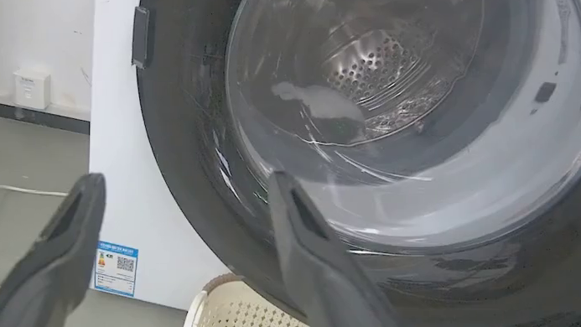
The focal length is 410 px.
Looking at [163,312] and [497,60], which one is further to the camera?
[163,312]

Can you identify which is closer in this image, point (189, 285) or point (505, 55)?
point (505, 55)

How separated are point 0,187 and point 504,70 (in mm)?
945

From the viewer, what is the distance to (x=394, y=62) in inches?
19.81

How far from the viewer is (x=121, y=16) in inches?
16.51

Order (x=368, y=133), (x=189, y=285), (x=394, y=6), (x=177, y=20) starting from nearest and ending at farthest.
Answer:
(x=177, y=20) < (x=394, y=6) < (x=368, y=133) < (x=189, y=285)

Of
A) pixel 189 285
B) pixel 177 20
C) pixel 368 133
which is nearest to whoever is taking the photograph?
pixel 177 20

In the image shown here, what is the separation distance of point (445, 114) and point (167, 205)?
0.368m

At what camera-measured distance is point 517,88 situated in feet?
1.680

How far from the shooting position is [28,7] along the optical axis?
918mm

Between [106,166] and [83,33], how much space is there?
62.7 cm

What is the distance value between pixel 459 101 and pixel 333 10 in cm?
18.5

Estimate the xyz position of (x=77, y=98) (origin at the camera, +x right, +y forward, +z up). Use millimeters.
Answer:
(-590, 1052, 183)

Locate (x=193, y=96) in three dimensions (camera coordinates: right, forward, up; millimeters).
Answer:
(-108, 450, 75)

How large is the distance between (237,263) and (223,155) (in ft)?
0.452

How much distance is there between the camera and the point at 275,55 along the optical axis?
484mm

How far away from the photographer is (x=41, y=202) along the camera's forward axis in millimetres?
811

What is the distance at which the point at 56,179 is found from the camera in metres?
0.892

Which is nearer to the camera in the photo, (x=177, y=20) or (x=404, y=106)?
(x=177, y=20)

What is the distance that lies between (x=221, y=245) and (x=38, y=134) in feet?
2.720

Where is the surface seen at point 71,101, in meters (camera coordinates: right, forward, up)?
(-0.611, 1.056, 0.174)

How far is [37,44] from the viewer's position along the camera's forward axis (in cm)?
96.5

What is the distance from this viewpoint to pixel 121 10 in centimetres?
41.6
